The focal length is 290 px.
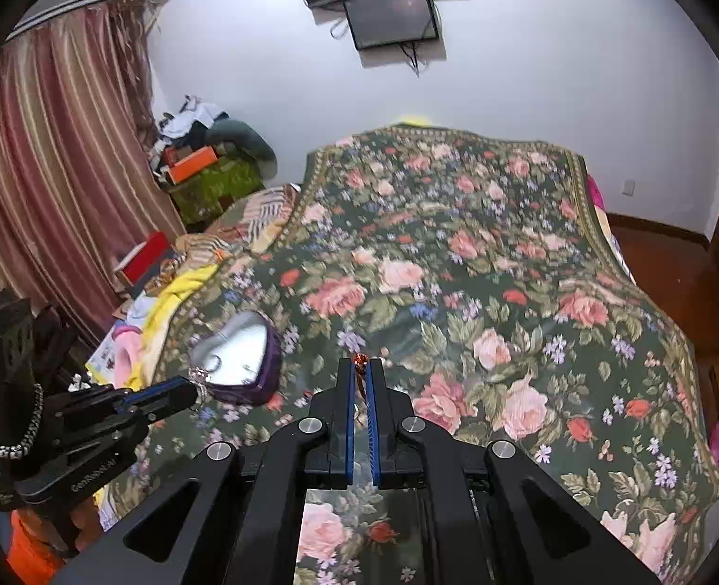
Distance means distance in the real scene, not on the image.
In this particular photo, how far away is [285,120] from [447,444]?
1.752 m

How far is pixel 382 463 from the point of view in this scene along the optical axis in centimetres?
6.6

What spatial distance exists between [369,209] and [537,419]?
0.530m

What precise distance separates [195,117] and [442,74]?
1.296 m

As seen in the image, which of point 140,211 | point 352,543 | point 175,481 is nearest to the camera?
point 175,481

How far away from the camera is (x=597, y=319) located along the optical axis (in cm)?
19.4

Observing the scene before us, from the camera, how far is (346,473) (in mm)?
66

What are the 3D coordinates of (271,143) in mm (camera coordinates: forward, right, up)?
(1545, -528, 908)

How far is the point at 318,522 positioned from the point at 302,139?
171.8 cm

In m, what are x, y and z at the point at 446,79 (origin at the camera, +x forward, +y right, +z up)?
(1.039, 0.407, 0.992)

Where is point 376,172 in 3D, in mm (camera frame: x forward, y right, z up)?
(653, 42, 286)

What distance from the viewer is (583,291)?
0.233m

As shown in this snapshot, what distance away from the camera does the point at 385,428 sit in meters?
0.077

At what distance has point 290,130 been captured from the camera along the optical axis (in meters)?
1.456

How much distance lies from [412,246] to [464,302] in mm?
133

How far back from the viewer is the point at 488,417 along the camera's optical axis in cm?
18.3

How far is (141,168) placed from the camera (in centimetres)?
129.3

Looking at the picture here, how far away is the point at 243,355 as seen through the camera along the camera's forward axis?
0.271m

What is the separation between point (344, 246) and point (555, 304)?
0.259 metres

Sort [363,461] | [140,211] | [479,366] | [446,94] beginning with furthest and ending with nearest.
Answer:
1. [140,211]
2. [446,94]
3. [479,366]
4. [363,461]

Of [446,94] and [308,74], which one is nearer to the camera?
[446,94]

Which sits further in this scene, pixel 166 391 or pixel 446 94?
pixel 446 94

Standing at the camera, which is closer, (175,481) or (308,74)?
(175,481)
